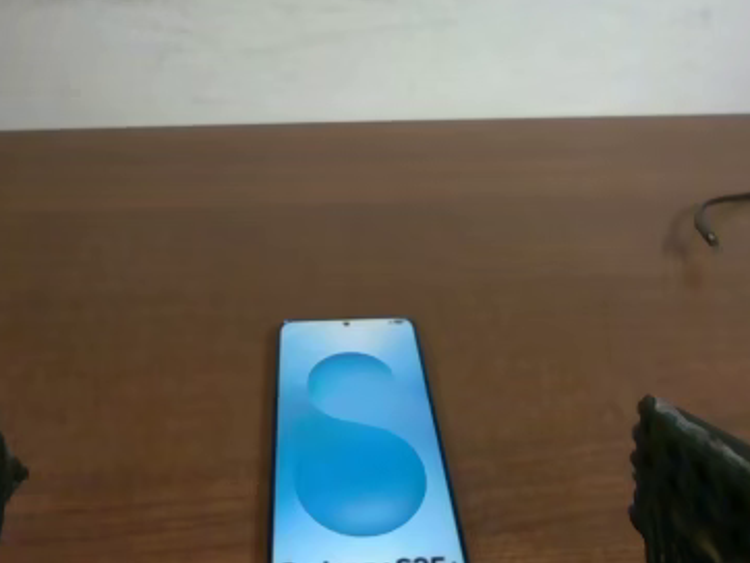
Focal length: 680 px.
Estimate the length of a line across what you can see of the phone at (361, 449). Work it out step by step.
Actual size: about 7.4 cm
Edges: (274, 449), (440, 449)
Size in the image = 440 - 274 = 166 px
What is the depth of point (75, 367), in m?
0.35
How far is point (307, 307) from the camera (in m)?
0.40
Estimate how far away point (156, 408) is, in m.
0.33
